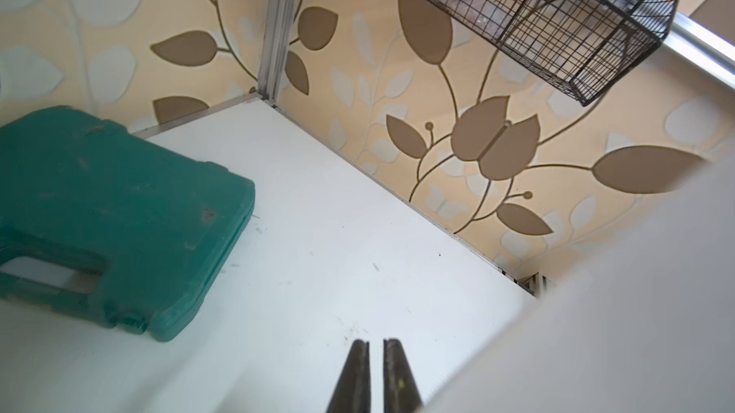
the green tool case located at (99, 203) lateral position vs fingertips (centimeters): left by 28
end effector approach offset of the green tool case located at (99, 203) (centimeters): 18
